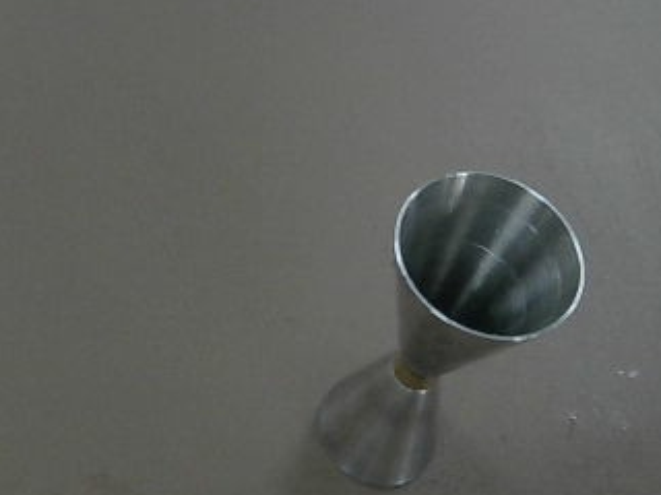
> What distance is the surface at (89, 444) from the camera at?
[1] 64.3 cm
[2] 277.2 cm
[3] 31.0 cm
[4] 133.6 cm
[3] 31.0 cm
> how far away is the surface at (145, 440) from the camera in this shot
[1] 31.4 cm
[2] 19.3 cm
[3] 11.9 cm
[1] 31.4 cm
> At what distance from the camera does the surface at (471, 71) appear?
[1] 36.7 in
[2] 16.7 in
[2] 16.7 in
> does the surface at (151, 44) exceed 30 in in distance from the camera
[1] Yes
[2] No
[2] No
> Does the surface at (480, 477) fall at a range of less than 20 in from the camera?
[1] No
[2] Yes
[2] Yes
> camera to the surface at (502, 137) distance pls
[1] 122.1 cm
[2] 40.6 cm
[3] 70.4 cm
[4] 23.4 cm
[2] 40.6 cm
